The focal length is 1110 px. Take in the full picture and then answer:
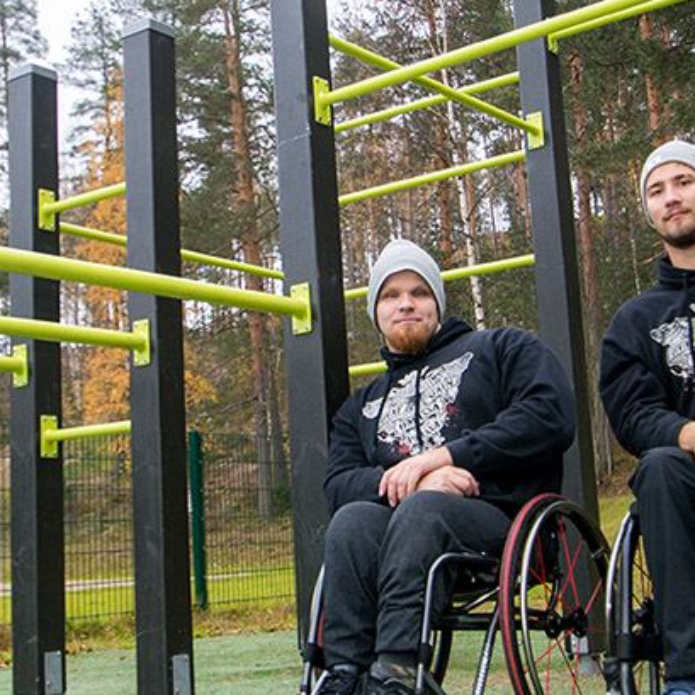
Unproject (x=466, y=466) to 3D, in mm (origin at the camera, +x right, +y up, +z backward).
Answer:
(230, -229, -2173)

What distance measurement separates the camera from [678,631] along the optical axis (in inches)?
73.3

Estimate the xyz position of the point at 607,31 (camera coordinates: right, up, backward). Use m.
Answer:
(2.28, 2.78, -9.68)

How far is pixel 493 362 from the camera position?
93.2 inches

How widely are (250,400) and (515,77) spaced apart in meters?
13.0

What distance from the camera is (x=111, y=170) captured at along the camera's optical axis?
15457mm

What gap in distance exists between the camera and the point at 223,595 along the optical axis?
22.8ft

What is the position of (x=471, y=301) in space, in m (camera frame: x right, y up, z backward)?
(1.50, 0.57, -13.51)

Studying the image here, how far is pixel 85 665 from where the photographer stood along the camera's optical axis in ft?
14.9

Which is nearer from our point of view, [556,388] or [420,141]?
[556,388]

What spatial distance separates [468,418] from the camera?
2324mm

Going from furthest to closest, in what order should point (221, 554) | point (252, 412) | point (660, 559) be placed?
point (252, 412)
point (221, 554)
point (660, 559)

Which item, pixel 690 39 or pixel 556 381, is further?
pixel 690 39

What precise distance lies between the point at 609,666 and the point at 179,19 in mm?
13710

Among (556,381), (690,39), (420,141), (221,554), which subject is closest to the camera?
(556,381)

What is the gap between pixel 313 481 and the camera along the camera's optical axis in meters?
2.66

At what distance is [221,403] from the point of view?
54.4 ft

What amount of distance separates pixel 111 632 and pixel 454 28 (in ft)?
31.9

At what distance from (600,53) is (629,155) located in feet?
5.21

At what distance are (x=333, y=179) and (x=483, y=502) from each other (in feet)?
3.41

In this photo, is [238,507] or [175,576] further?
[238,507]

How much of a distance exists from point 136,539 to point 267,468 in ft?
19.3

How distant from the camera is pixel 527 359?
231cm
